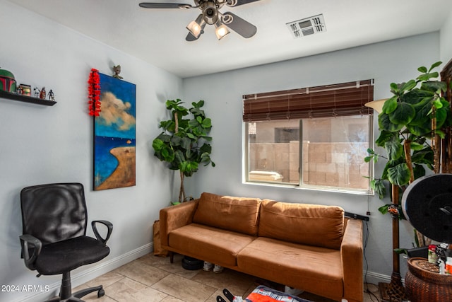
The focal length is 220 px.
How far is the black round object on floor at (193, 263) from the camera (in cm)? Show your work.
Edge pixels: (181, 261), (203, 267)
Actual span: about 26.7 cm
Span in the image = sqrt((203 - 181)^2 + (267 - 261)^2) = 23 px
Distance from the camera = focal length * actual span / span in the image = 220 * 26.7 / 23 = 255.4 cm
